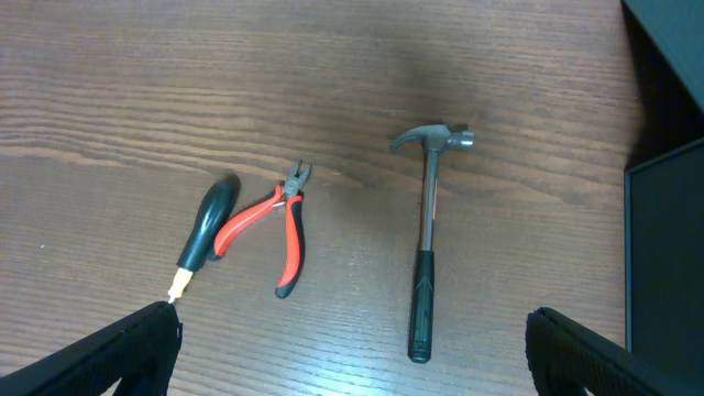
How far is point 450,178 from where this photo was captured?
0.964ft

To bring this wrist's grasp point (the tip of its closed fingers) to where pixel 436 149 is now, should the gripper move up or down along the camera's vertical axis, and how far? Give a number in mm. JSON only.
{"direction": "up", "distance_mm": 74}

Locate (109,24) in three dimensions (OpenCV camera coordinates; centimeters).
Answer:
(-24.6, -17.4, 35.4)

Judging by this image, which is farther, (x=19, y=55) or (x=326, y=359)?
(x=19, y=55)

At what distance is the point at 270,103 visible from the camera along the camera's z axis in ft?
1.054

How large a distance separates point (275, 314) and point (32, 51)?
1.187ft

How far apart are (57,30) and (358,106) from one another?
1.051 feet

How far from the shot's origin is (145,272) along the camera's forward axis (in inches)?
11.80

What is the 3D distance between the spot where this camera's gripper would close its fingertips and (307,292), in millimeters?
198

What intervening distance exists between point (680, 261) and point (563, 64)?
17.9cm

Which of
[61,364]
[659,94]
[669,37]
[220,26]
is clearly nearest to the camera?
[61,364]

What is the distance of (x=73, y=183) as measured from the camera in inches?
12.69

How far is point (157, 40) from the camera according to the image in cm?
34.6

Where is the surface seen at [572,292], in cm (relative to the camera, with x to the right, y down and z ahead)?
(16.6, 7.1, 26.9)

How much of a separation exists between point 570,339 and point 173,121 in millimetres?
343

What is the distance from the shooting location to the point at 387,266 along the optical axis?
284 mm

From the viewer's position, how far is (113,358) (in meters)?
0.070

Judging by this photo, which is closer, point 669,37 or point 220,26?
point 669,37

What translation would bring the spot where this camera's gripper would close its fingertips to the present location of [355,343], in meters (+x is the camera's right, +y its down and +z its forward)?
(0.002, 0.078, 0.180)

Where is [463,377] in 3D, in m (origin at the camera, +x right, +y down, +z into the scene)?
(0.081, 0.133, 0.264)

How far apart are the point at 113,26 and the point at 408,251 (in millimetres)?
362

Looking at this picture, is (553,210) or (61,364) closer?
(61,364)

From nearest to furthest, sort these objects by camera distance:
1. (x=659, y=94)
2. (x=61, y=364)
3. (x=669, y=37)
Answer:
(x=61, y=364) → (x=669, y=37) → (x=659, y=94)

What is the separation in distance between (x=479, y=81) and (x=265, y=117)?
190 mm

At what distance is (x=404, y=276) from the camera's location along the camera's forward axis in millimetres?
282

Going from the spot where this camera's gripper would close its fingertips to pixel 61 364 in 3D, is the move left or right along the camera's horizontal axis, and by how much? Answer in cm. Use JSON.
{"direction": "left", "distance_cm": 5.0}

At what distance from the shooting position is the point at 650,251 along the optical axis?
246mm
